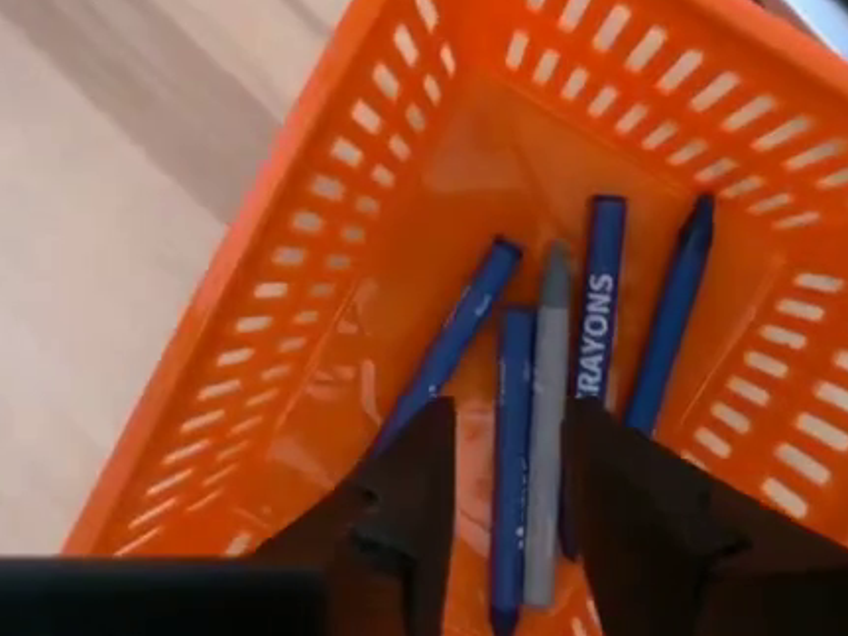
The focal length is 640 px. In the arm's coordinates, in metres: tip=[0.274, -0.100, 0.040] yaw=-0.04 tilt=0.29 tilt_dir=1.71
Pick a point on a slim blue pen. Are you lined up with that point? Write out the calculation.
Slim blue pen: at (496, 268)
Going straight down, the gripper lands at: (510, 380)
Gap right in the image ≈ -0.003 m
Gap up in the image ≈ 0.026 m
Image right, in the arm's axes = (cos(yaw), sin(yaw)) = (cos(-0.04), sin(-0.04)) = (0.999, -0.040)
Image up, in the arm's axes = (-sin(yaw), cos(yaw)) = (0.040, 0.999)
Move = gap right × image right + gap up × image up = -0.003 × (0.999, -0.040) + 0.026 × (0.040, 0.999) = (-0.002, 0.026) m
Target = tip + move = (0.274, -0.100) + (-0.002, 0.026) = (0.272, -0.074) m
Distance to move = √((-0.002)² + 0.026²) = 0.026 m
Lined up (within 0.02 m)? 0.026 ≥ 0.02, so no
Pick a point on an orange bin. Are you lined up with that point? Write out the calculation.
Orange bin: at (536, 81)
Going straight down, the gripper lands at: (510, 380)
Gap right in the image ≈ 0.005 m
Gap up in the image ≈ 0.067 m
Image right, in the arm's axes = (cos(yaw), sin(yaw)) = (cos(-0.04), sin(-0.04)) = (0.999, -0.040)
Image up, in the arm's axes = (-sin(yaw), cos(yaw)) = (0.040, 0.999)
Move = gap right × image right + gap up × image up = 0.005 × (0.999, -0.040) + 0.067 × (0.040, 0.999) = (0.008, 0.067) m
Target = tip + move = (0.274, -0.100) + (0.008, 0.067) = (0.282, -0.033) m
Distance to move = √(0.008² + 0.067²) = 0.067 m
Lined up (within 0.02 m)? 0.067 ≥ 0.02, so no
